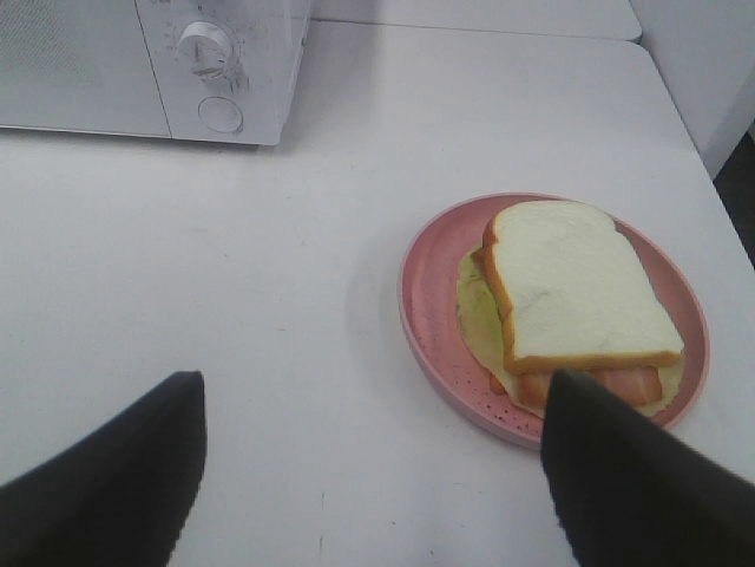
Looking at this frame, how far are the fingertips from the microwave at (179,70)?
Distance is 41.2 cm.
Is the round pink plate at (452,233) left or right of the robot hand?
It's right for the round pink plate.
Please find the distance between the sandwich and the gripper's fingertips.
The sandwich is 29.0 cm away.
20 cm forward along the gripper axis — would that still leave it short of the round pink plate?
Yes
